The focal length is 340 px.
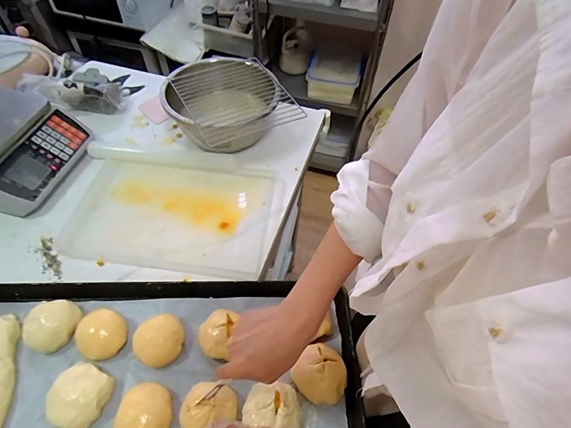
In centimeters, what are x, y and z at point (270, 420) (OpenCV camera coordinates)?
(-1.9, 26.2, 43.7)

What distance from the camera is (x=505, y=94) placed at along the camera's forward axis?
18.9 centimetres

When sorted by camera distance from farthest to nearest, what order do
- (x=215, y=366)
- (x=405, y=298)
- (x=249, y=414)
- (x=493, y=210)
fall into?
(x=215, y=366) > (x=249, y=414) > (x=405, y=298) > (x=493, y=210)

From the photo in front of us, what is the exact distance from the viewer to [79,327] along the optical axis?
504 mm

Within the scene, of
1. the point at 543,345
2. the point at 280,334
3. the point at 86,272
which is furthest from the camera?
the point at 86,272

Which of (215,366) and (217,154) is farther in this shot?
(217,154)

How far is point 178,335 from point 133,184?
34.2 cm

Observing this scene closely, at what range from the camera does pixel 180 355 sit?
509mm

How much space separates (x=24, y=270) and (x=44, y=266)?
0.097 ft

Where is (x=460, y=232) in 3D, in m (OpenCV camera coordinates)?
(0.101, 0.011, 0.198)

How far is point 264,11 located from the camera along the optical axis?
1277 millimetres

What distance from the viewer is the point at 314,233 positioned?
5.569ft

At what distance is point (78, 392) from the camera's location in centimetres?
44.9

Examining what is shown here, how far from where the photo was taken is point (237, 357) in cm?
36.7

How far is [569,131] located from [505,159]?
3.6 centimetres

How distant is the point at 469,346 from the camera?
0.692ft

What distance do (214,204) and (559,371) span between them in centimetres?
60.8

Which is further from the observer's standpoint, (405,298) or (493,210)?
(405,298)

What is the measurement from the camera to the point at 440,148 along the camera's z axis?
23.2 cm

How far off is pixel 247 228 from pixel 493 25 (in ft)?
1.670

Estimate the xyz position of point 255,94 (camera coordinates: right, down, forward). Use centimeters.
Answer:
(-6.4, -26.0, 74.5)

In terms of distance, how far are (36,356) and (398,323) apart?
52.2cm

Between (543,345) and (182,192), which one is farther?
(182,192)
